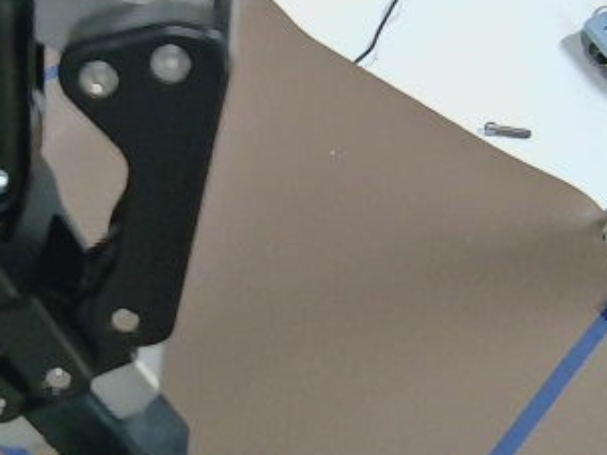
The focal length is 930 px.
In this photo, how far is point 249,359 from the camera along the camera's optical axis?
1.736ft

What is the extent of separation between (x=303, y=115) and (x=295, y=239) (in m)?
0.122

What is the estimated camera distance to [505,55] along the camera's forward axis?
962 millimetres

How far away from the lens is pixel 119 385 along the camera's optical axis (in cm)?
17.7

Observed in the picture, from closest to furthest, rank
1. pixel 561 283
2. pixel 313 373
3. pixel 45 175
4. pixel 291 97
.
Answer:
pixel 45 175 < pixel 313 373 < pixel 561 283 < pixel 291 97

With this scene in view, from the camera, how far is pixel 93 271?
0.536 feet

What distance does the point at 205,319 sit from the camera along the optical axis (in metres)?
0.543

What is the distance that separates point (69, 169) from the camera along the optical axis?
0.603 meters

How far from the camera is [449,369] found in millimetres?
553

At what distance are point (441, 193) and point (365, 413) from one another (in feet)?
0.630

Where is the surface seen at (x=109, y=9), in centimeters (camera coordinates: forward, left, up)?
(13.2, 2.8, 3.2)

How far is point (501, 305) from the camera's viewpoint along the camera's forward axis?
59.4 centimetres

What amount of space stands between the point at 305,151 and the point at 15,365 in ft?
1.627

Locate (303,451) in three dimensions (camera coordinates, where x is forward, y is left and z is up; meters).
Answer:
(0.497, 0.000, -0.119)

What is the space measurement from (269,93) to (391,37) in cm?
29.5

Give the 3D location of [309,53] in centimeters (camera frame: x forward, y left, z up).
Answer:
(73.3, -0.4, 13.7)

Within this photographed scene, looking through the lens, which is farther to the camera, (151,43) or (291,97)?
(291,97)

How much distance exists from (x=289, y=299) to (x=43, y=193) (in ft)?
1.346

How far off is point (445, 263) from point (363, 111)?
0.483ft

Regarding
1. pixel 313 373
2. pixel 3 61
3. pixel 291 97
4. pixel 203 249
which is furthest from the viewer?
pixel 291 97

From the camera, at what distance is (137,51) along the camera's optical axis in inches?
5.11

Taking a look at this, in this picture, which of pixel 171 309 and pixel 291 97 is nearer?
pixel 171 309

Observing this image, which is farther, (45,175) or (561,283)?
(561,283)
